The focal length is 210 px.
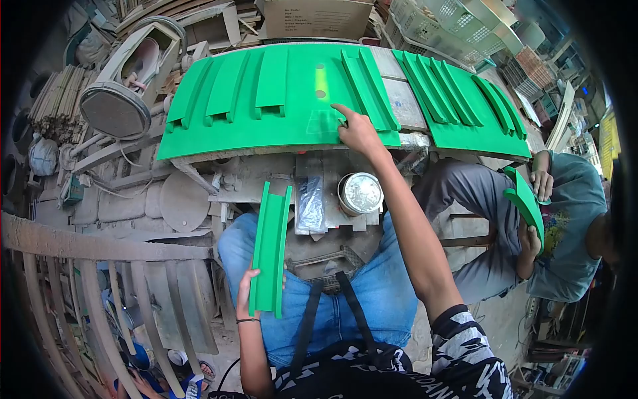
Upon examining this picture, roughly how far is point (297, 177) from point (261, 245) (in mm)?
342

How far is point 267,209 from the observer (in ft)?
1.52

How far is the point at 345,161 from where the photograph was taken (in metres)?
0.77

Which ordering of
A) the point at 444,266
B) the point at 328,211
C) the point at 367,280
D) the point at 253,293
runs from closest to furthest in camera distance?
1. the point at 444,266
2. the point at 253,293
3. the point at 367,280
4. the point at 328,211

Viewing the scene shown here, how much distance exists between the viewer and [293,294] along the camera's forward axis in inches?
17.36

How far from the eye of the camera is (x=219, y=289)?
80.8cm

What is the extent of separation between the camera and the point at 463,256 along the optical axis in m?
1.01

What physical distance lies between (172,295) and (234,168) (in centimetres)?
49.8

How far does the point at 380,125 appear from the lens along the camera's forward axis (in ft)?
1.36

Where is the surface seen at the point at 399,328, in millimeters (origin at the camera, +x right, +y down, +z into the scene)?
(202, 298, 396)

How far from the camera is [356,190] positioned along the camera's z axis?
615 millimetres

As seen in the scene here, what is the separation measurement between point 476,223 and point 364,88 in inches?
46.44

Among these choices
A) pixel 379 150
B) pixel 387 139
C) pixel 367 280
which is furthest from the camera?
pixel 367 280

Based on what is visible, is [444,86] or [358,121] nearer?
[358,121]

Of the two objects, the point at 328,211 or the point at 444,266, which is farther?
the point at 328,211

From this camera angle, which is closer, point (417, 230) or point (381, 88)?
point (417, 230)

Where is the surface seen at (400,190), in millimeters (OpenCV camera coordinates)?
(133, -22, 298)

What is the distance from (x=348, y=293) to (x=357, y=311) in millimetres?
56

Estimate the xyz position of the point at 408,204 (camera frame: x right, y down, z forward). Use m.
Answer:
(0.142, 0.000, 0.289)

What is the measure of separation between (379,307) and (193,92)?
2.364 feet

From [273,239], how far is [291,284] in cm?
11.6

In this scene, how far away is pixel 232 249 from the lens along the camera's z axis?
47.0 cm

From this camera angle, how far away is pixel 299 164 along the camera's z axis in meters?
0.75
